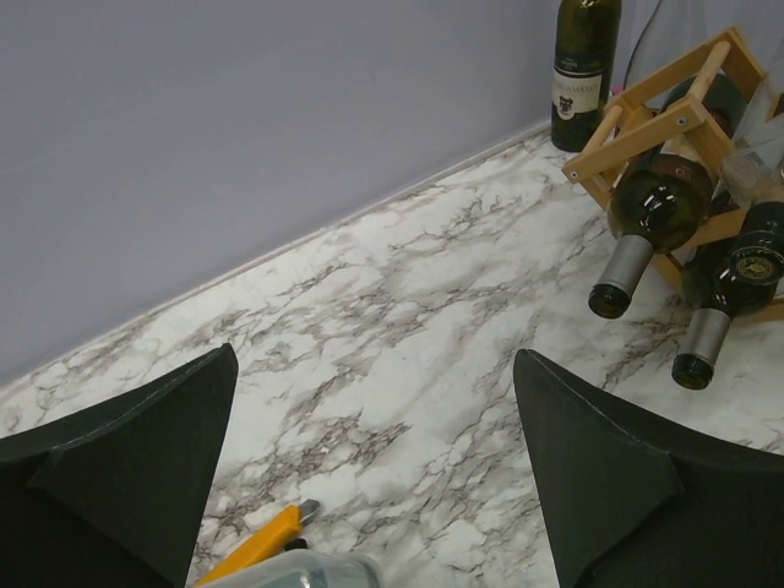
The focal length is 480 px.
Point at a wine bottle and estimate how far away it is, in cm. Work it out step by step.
Pixel: (586, 37)
Edge pixels: (553, 73), (610, 77)
Apparent size = sqrt((610 - 553)^2 + (77 - 73)^2) = 57 px
Physical size ≈ 7.1 cm
Distance from the camera = focal length * physical size / apparent size = 480 * 7.1 / 57 = 59.8 cm
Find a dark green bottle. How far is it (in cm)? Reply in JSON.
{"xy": [657, 208], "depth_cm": 38.7}
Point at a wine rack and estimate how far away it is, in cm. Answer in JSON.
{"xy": [597, 168], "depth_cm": 43.2}
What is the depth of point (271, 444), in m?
0.510
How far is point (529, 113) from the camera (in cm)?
75.7
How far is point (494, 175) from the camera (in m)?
0.710
